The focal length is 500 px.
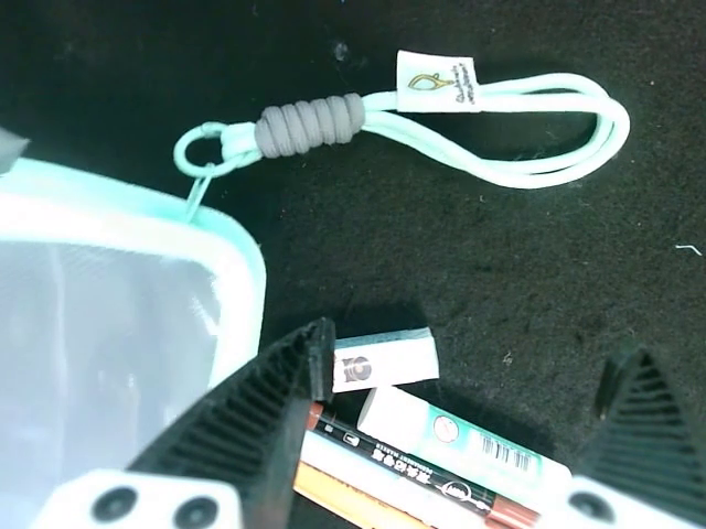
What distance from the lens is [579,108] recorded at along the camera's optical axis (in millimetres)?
181

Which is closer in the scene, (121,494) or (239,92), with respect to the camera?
(121,494)

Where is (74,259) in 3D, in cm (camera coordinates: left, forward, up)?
(11.5, 19.6, 0.2)

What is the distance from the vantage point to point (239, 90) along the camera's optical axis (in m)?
0.191

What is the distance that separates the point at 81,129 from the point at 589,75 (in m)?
0.195

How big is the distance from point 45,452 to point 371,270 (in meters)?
0.155

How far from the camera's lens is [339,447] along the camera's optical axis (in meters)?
0.194

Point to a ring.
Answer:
(200, 149)

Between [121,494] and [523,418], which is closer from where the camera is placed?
[121,494]

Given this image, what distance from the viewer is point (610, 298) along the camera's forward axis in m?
0.196

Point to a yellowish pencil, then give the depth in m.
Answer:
(332, 492), 0.196 m

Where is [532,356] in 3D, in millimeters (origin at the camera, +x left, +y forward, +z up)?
(-66, 199, -37)

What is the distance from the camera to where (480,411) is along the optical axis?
0.202 meters

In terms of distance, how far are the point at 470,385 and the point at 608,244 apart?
0.077 m

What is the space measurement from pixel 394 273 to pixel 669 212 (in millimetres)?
108

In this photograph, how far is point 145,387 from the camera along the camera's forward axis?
0.203 metres

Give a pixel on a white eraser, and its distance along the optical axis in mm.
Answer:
(452,431), 188 mm

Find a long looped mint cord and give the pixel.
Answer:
(496,122)

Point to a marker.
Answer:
[408, 477]

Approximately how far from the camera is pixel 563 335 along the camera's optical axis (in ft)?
0.650

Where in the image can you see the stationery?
[419,452]

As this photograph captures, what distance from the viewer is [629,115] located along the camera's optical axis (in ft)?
0.620
